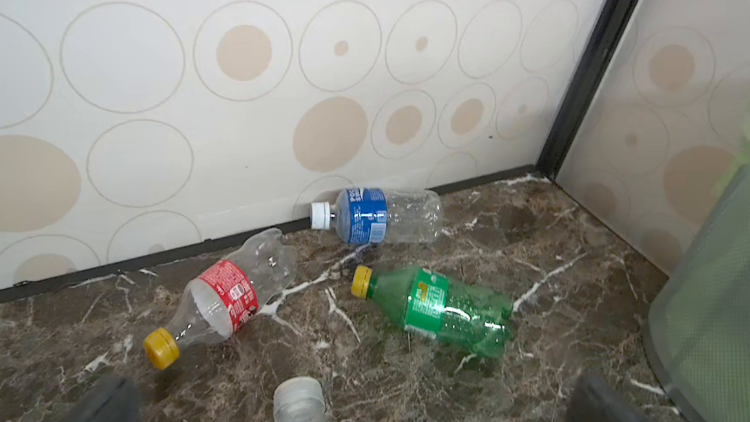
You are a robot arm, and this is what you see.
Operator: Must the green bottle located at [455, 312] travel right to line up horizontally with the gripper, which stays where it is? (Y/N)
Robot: N.
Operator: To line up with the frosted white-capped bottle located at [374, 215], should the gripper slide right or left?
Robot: right
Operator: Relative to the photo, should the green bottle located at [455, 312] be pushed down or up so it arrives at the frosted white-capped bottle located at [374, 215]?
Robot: up
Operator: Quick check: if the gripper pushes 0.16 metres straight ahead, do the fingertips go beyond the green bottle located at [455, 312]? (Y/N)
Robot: N.
